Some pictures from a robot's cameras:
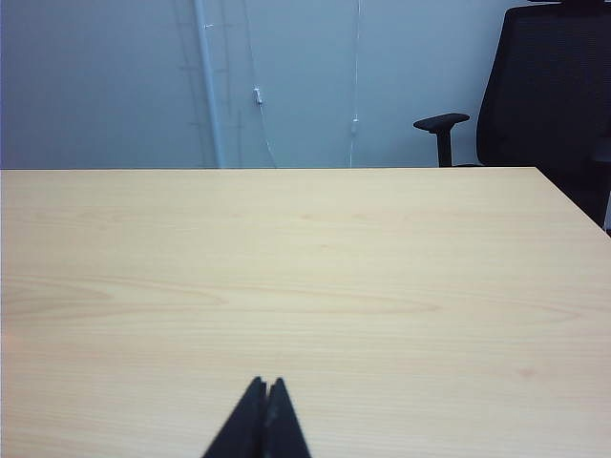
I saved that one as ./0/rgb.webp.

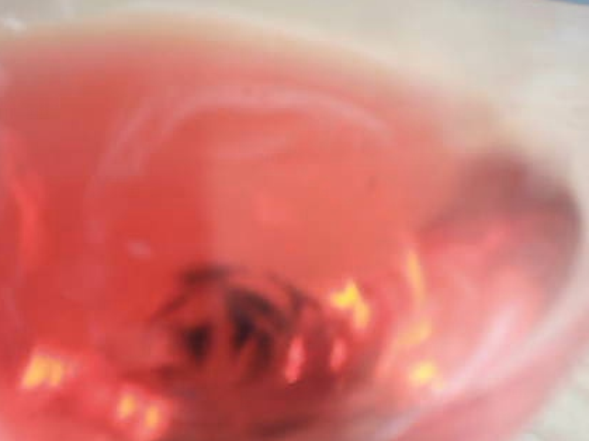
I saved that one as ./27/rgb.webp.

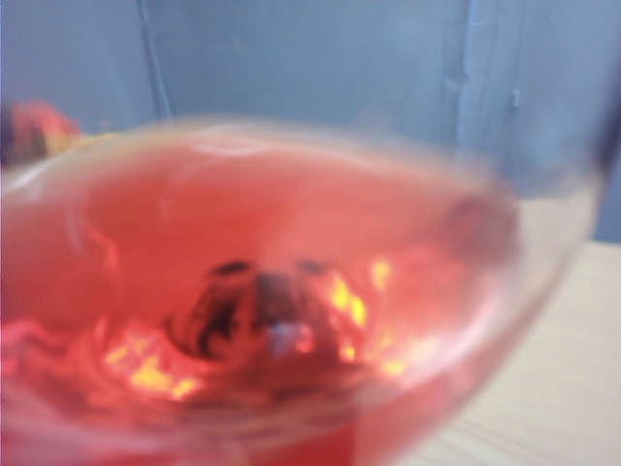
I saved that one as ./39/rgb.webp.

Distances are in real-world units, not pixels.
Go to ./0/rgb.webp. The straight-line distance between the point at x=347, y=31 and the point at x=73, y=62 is 4 feet.
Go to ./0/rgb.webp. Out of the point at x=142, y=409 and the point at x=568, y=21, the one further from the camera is the point at x=568, y=21.
